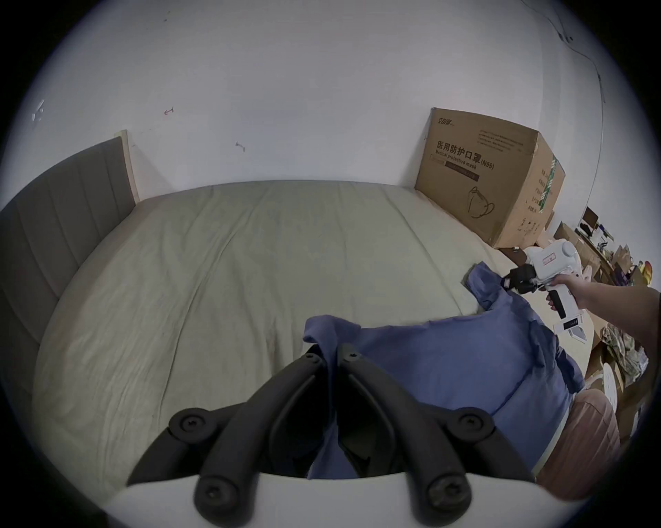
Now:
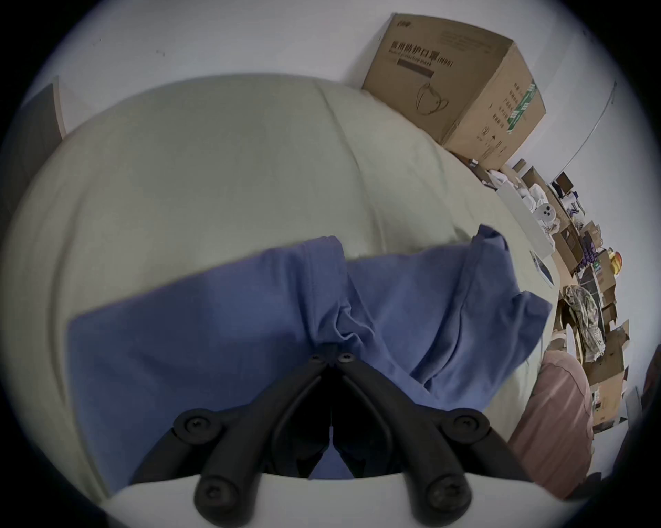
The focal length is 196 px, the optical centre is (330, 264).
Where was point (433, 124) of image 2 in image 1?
[484, 228]
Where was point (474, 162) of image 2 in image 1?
[516, 248]
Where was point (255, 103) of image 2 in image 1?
[369, 242]
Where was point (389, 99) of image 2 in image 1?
[443, 201]
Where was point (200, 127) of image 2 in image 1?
[348, 276]
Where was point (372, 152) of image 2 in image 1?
[461, 291]
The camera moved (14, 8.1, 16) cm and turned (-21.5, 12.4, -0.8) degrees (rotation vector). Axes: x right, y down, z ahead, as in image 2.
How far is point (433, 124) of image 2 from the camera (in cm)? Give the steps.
In image 1: (484, 228)
Lens distortion: too large to triangulate
Depth ~ 47.5 cm
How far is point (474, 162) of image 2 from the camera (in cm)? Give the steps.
In image 1: (516, 248)
Lens distortion: too large to triangulate
Depth ~ 55.6 cm
